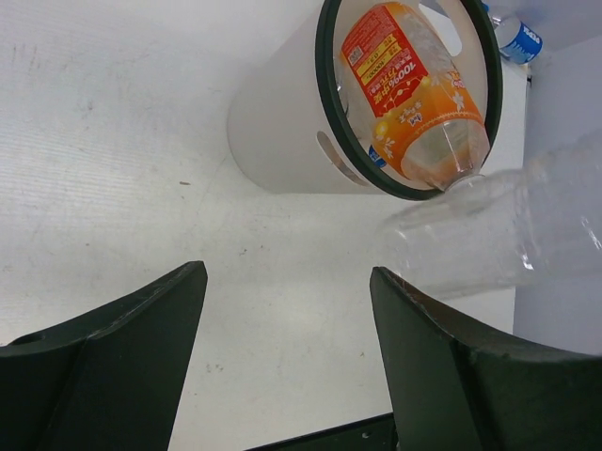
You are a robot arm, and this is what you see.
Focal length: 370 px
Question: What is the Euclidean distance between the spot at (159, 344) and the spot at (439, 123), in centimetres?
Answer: 22.6 cm

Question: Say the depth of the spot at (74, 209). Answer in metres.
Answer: 0.386 m

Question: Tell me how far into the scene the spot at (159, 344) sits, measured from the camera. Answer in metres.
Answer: 0.103 m

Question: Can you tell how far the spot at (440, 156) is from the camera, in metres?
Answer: 0.262 m

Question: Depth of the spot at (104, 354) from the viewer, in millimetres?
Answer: 74 mm

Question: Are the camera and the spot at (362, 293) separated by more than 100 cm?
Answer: no

